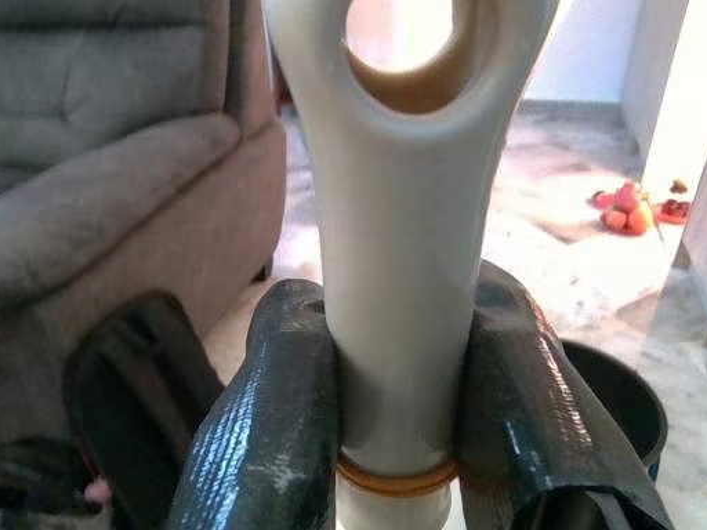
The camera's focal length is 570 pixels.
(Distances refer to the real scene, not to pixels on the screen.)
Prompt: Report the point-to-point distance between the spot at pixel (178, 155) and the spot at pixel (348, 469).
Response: 99.3 cm

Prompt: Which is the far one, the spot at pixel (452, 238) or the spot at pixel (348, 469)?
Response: the spot at pixel (348, 469)

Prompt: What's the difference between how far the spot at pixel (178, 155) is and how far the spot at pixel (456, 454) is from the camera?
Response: 91.7 cm

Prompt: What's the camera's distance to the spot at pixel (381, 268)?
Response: 6.8 cm

